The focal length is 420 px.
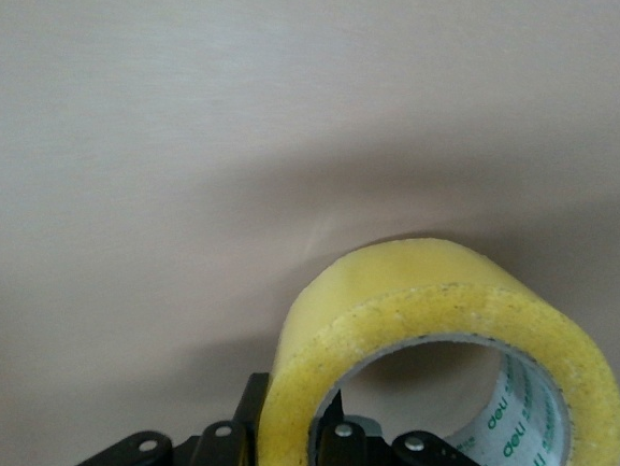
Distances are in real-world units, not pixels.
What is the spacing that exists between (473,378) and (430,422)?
0.029 m

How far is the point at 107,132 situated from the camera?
0.160 meters

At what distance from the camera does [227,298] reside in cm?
17.5

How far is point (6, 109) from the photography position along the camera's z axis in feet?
0.520

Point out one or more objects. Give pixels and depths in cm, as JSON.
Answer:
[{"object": "tape", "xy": [445, 366], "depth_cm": 18.0}]

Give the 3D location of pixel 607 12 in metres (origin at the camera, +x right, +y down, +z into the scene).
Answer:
(0.106, -0.079, 0.147)

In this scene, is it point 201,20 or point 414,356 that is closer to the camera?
point 201,20

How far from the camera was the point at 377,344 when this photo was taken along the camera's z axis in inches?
4.29

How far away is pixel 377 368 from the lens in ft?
0.594

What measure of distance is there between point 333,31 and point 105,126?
0.302ft

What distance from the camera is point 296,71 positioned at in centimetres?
15.4

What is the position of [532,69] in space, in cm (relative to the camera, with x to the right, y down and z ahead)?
(8.2, -6.0, 15.2)

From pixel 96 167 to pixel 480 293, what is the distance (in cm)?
14.5

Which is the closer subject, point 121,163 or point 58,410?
point 121,163

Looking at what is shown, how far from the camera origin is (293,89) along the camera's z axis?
155 millimetres

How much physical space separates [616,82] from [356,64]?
0.320 feet

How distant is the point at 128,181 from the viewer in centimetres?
16.4

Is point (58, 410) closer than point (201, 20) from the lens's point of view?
No
